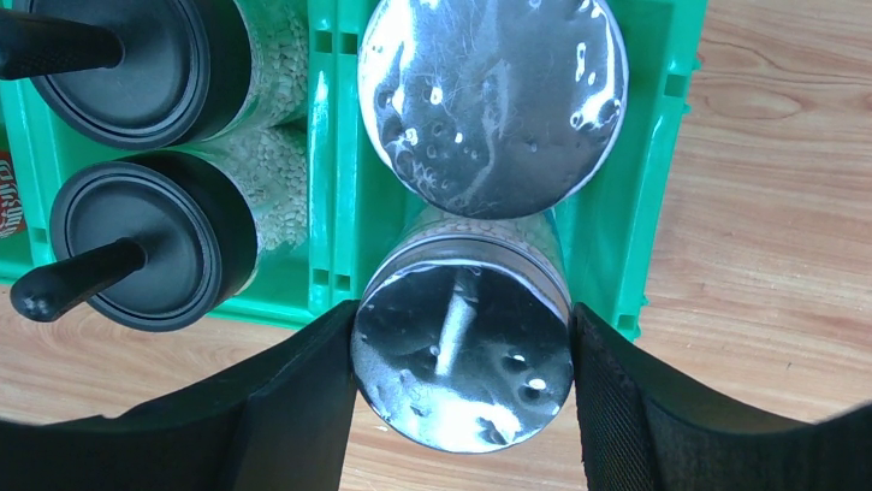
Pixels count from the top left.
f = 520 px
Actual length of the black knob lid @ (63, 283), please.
3.7 cm.
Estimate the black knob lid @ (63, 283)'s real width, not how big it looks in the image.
1.2 cm.
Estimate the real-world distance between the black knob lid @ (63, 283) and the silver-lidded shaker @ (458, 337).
11.1 cm.
